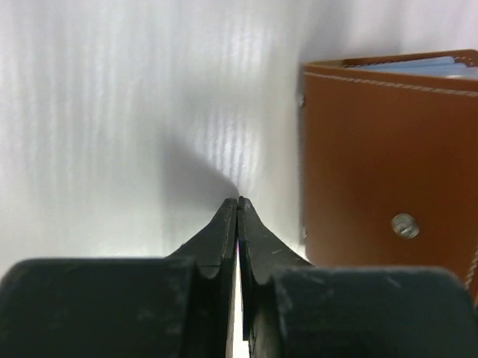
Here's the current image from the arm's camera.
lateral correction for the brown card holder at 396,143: Right.
